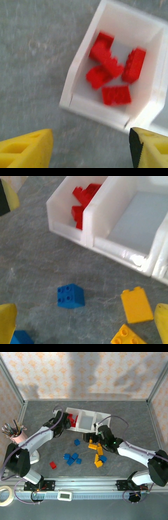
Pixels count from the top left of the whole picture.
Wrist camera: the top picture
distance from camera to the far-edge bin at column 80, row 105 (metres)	0.20
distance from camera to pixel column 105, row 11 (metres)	0.22
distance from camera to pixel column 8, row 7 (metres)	0.29
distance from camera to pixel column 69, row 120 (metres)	0.23
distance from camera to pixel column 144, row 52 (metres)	0.25
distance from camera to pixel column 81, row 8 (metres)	0.31
